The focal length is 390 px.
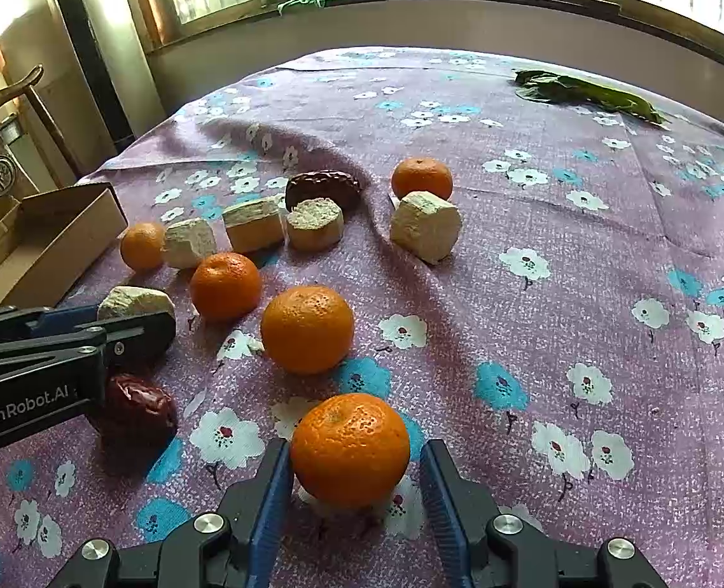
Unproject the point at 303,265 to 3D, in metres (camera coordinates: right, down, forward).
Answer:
(-0.030, -0.015, 0.197)

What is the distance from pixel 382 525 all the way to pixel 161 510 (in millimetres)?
73

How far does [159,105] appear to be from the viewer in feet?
5.41

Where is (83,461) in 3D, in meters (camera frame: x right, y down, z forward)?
(-0.125, 0.070, 0.130)

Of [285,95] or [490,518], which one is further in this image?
[285,95]

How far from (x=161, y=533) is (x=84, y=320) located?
11.6cm

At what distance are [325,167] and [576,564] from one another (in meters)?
0.26

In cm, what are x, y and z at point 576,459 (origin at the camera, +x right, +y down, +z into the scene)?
(7.5, 5.5, 11.1)

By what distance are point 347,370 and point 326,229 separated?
81 millimetres

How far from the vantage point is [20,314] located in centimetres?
13.4

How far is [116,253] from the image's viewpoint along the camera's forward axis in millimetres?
251

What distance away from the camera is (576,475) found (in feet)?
0.34

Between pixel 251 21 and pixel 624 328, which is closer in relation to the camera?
pixel 624 328

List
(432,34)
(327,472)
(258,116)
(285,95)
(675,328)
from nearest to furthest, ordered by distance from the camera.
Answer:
(327,472), (675,328), (258,116), (285,95), (432,34)

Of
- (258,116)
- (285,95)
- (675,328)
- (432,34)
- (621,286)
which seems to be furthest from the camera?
(432,34)

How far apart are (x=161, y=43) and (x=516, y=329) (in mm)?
2207

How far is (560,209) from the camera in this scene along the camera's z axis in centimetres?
21.0

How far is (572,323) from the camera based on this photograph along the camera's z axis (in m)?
0.15

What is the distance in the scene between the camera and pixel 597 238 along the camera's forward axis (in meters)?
0.19

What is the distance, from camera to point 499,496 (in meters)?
0.10

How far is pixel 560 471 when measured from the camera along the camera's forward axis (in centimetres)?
10.5

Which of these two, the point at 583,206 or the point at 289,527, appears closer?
the point at 289,527

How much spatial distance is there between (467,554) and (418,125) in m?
0.33
